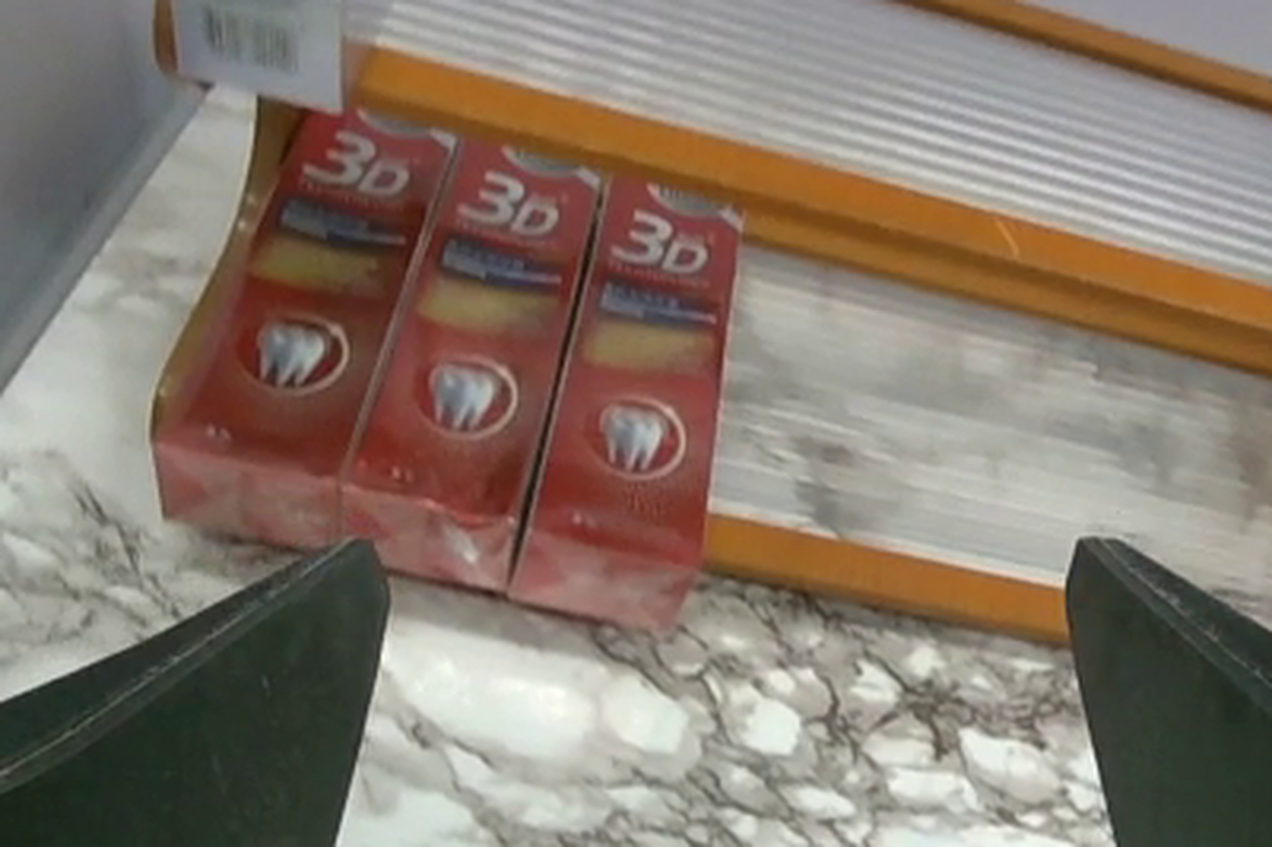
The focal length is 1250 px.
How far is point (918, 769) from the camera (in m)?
0.444
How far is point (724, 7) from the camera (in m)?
0.425
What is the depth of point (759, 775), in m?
0.428
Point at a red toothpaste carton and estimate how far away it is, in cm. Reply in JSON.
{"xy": [623, 486], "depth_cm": 40.4}
